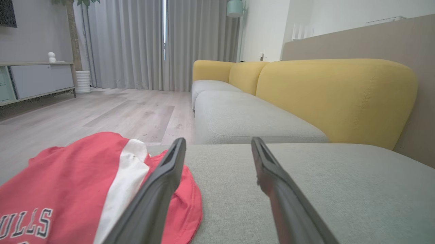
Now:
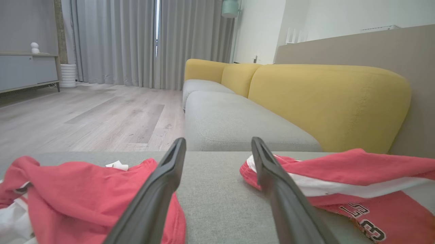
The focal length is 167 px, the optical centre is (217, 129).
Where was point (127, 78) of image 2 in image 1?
[138, 82]
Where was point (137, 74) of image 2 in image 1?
[147, 77]
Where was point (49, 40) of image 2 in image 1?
[64, 49]
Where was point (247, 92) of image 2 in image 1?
[255, 89]
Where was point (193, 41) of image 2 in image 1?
[200, 43]
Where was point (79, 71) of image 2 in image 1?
[92, 77]
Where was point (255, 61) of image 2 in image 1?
[261, 59]
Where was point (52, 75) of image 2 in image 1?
[68, 82]
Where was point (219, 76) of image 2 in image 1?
[226, 75]
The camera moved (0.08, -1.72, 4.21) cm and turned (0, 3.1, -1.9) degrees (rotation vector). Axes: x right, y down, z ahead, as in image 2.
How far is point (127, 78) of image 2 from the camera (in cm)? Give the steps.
Same point in image 1: (138, 82)
Lens distortion: small
Corrected for the turn = (138, 82) rotated by (0, -3.1, 1.9) degrees = (128, 78)
Parallax in x = 128 - 127 = 1 px, too small to triangulate
Estimated depth ≈ 324.5 cm
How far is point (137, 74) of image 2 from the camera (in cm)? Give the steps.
Same point in image 1: (147, 77)
Lens distortion: small
Corrected for the turn = (147, 77) rotated by (0, -3.1, 1.9) degrees = (138, 73)
Parallax in x = 138 - 137 = 1 px, too small to triangulate
Estimated depth ≈ 324.1 cm
